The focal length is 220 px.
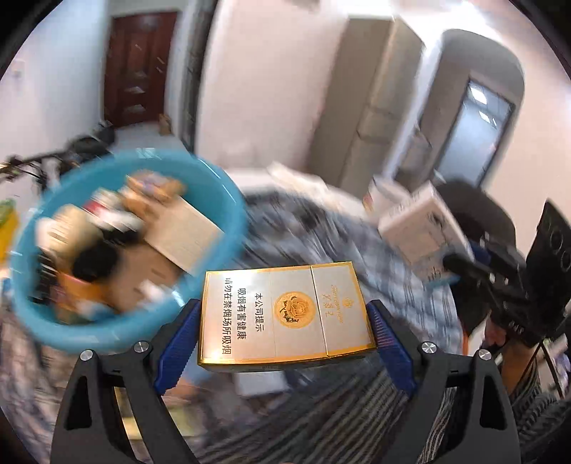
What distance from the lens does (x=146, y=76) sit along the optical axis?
223.9 centimetres

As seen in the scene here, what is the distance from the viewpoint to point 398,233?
0.16 meters

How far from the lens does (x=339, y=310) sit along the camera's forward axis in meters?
0.11

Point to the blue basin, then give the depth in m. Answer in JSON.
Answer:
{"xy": [228, 199], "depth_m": 0.266}

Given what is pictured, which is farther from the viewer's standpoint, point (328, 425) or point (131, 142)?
point (131, 142)

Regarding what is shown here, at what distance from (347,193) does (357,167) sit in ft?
0.89

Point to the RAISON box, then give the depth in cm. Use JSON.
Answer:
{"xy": [424, 228], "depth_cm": 14.6}

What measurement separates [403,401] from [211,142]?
1617 millimetres

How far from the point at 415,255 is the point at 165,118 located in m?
3.56

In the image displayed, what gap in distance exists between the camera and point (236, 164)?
58.85 inches

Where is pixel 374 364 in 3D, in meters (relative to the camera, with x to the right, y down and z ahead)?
(0.098, 0.135, 0.199)

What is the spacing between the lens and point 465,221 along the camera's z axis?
487mm

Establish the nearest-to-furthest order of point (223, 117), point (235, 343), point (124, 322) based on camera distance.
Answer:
1. point (235, 343)
2. point (124, 322)
3. point (223, 117)

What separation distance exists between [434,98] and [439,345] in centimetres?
340.5

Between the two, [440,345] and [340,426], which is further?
[440,345]

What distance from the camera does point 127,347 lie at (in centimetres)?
11.8

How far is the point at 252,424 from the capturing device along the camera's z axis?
0.15 metres

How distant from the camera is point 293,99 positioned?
56.65 inches

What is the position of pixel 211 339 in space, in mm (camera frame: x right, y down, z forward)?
(-36, 48, 95)

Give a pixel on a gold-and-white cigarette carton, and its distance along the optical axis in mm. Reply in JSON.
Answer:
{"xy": [283, 314], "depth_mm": 105}
